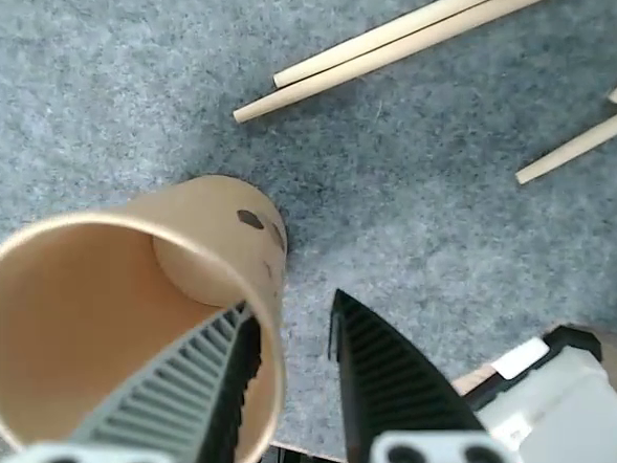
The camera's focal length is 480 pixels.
At what distance from the camera does the loose brown paper cup at (113, 302) appear? (Unit: cm) Tell me briefly. Answer: The loose brown paper cup at (113, 302) sits about 16.1 cm away.
Please report the distance between the lens and pixel (476, 211). (Unit: cm) Tell me briefly. Answer: It's about 18.1 cm away.
depth of pixel (343, 39)
(Unit: cm) Tell me briefly. Answer: Its depth is about 15.4 cm.
How much distance separates the camera from pixel (179, 296)? (Unit: cm) Tell me briefly. Answer: Maybe 19.1 cm.
Check whether the distance from the camera to pixel (412, 125) is below 29 cm. Return a boolean. Answer: true
If I drew a straight line from the loose brown paper cup at (113, 302) to pixel (412, 125), how long would it be? (Unit: cm) Tell me briefly. Answer: My estimate is 11.9 cm.
Roughly how far is pixel (356, 229) from pixel (500, 67) in the actual scene? (Unit: cm) Tell me briefly. Answer: It comes to 7.5 cm.
What is the depth value of pixel (500, 67)? (Unit: cm) Tell me briefly. Answer: About 15.9 cm.
